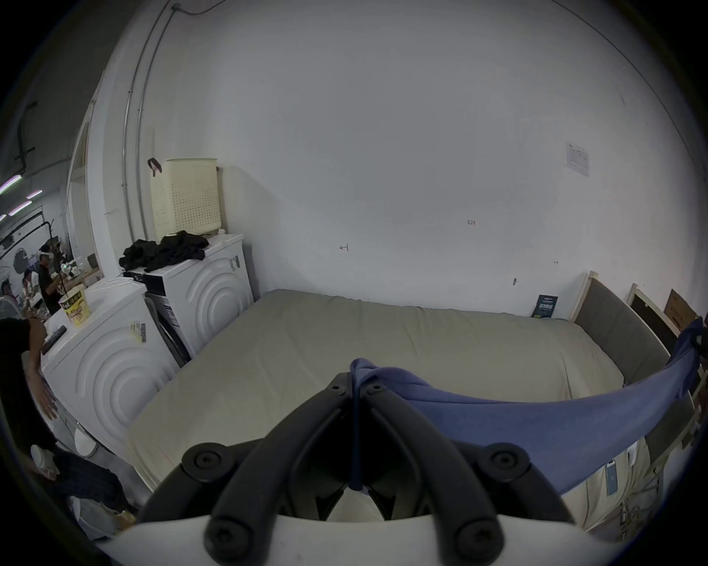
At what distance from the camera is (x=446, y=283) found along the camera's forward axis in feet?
3.482

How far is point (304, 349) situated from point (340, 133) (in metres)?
0.998

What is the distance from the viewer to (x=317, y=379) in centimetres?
64.8

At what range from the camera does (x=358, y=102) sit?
2.503 ft

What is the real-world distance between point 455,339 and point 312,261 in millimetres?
852

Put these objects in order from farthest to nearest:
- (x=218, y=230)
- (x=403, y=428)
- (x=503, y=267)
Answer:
(x=218, y=230) > (x=503, y=267) > (x=403, y=428)

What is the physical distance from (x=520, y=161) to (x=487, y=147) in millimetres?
191

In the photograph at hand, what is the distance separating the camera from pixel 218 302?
942mm

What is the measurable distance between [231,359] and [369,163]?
104.2 cm

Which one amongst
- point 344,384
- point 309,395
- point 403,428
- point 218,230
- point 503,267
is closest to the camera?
point 403,428

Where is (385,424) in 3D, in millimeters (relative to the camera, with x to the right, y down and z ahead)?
(11, 52, 67)

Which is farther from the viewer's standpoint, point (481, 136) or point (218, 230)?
point (218, 230)

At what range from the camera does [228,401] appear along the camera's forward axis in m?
0.523

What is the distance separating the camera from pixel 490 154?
732 millimetres

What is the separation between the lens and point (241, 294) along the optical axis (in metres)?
1.136

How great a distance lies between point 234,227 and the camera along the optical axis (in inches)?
47.55

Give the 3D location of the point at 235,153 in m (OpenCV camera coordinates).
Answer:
(-0.728, -0.800, 0.985)

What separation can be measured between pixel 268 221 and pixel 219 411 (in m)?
1.011

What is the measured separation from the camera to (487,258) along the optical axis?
951mm

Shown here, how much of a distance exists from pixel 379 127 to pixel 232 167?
0.903 m

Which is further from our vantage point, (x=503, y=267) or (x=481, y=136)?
(x=503, y=267)

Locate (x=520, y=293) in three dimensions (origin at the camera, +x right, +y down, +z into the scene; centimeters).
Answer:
(96.7, 5.8, 97.5)

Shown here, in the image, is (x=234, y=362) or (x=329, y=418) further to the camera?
(x=234, y=362)
